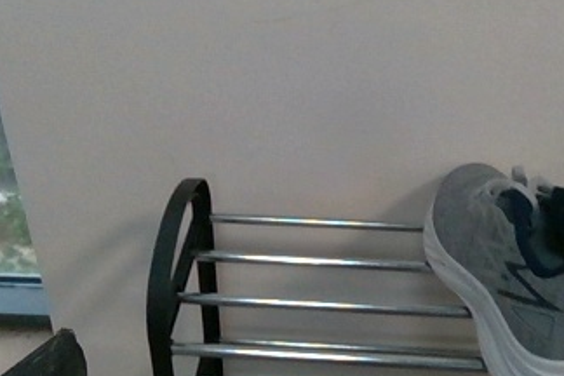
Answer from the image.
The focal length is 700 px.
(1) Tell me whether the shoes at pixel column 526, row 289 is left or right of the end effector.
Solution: right
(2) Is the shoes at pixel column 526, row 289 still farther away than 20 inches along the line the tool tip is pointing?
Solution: No
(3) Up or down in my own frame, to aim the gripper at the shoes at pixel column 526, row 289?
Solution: Down
